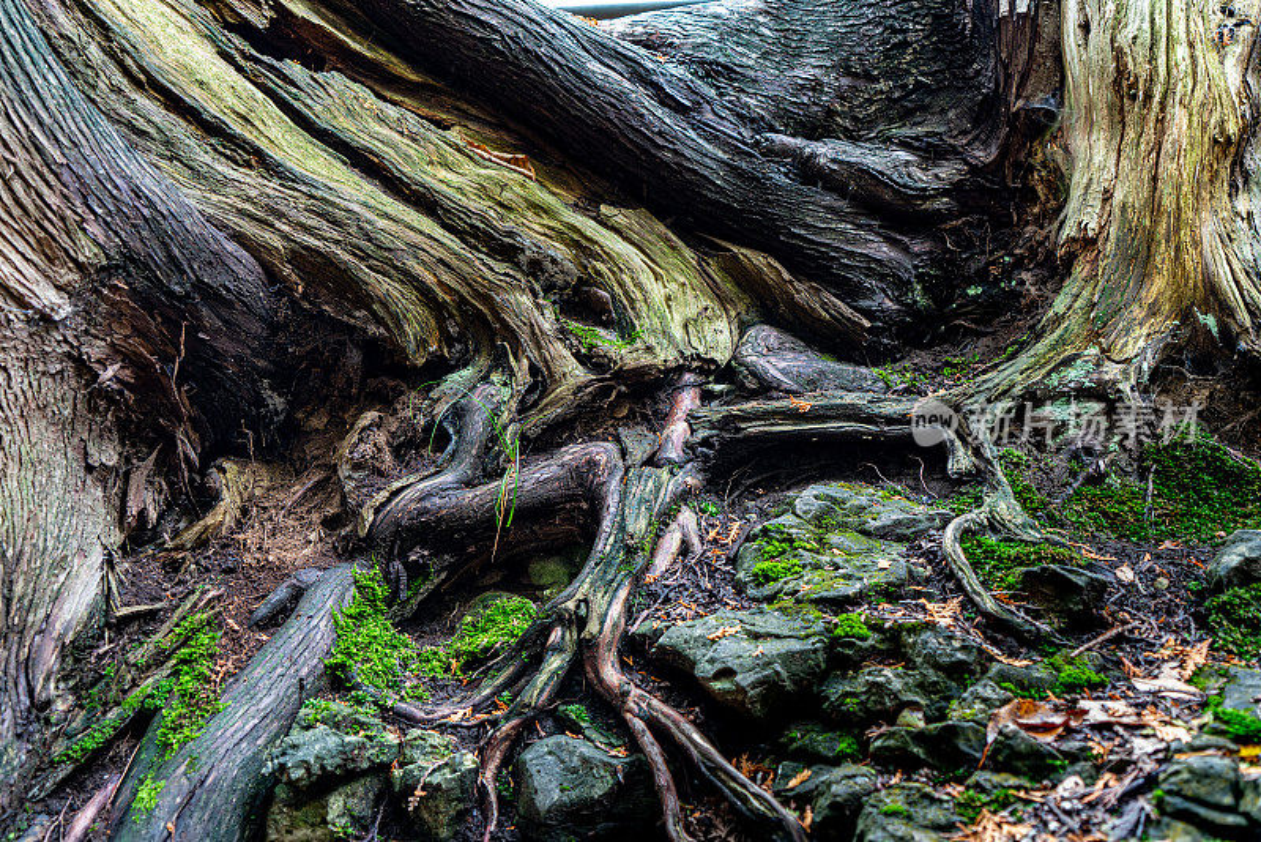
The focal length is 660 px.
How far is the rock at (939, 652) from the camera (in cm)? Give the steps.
Edge pixels: (900, 642), (988, 662)
Actual span ≈ 34.7 cm
Span in pixels = √((988 - 900)² + (662 - 642)²) = 90 px
Distance from the camera = focal length · actual span / span in pixels = 660 · 34.7 / 90 = 254.5 cm
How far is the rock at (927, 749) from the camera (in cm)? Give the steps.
Edge pixels: (869, 745), (985, 745)
Actual span ≈ 39.2 cm
Span in pixels = 985 - 869 = 116 px
Distance from the camera = focal length · actual span / span in pixels = 660 · 39.2 / 116 = 223.0 cm
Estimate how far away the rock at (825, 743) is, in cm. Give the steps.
Edge pixels: (779, 741), (859, 745)
Actual span ≈ 30.1 cm
Span in pixels = √((859 - 779)² + (745 - 741)²) = 80 px
Distance from the camera = focal length · actual span / span in pixels = 660 · 30.1 / 80 = 248.3 cm
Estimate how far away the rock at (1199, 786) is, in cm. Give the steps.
Edge pixels: (1159, 777), (1238, 794)
Actual span ≈ 20.9 cm
Span in pixels = √((1238 - 1159)² + (794 - 777)²) = 81 px
Distance from the camera = focal length · actual span / span in pixels = 660 · 20.9 / 81 = 170.3 cm
